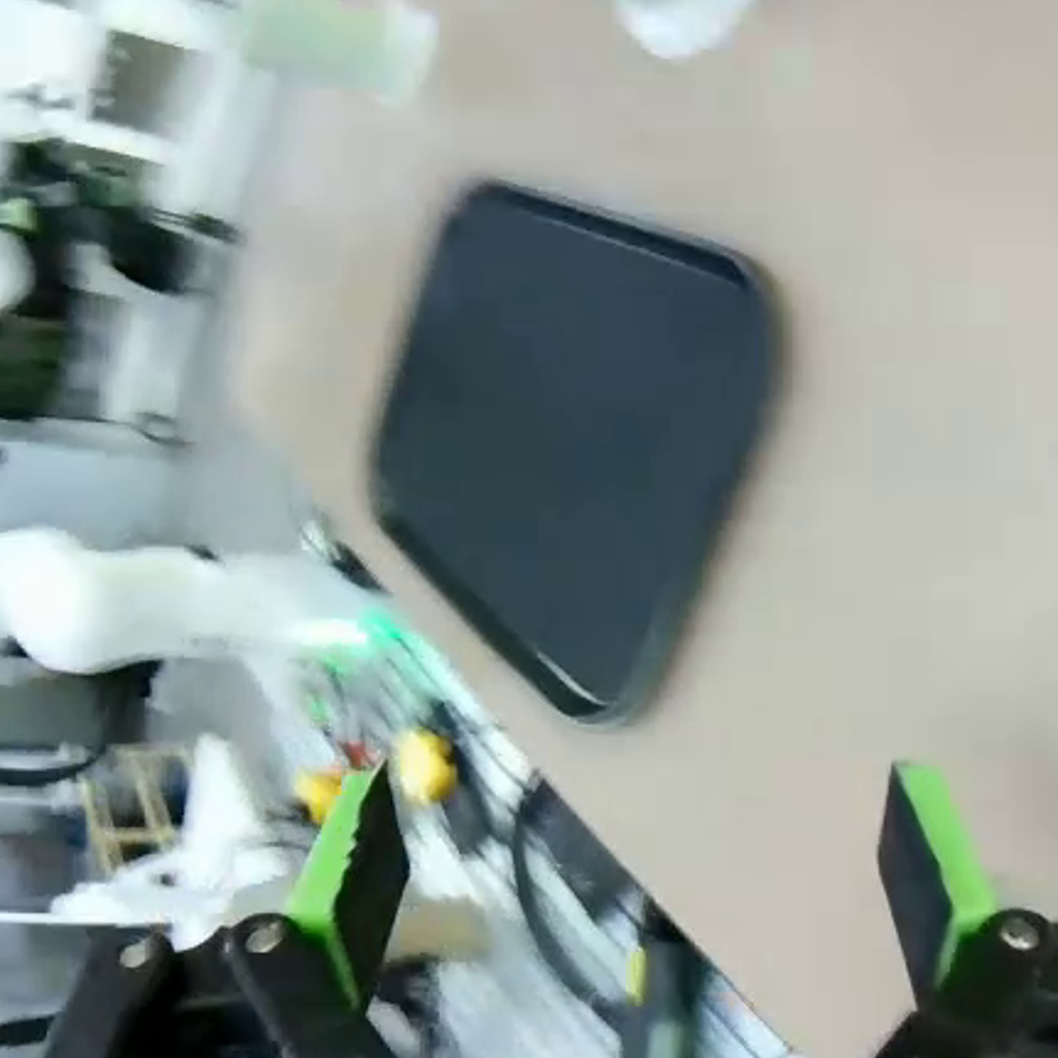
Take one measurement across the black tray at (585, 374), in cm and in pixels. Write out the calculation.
Real size ≈ 26.5 cm
Edges: (498, 651), (633, 223)
Apparent size = √((633 - 498)² + (651 - 223)²) = 449 px
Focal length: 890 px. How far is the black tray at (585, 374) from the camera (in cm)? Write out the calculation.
Distance = focal length · real size / apparent size = 890 · 26.5 / 449 = 52.5 cm
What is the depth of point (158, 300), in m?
3.71
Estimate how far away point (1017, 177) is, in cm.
32.2
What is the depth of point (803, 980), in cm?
37.1
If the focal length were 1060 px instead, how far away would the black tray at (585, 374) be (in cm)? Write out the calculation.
Distance = focal length · real size / apparent size = 1060 · 26.5 / 449 = 62.6 cm
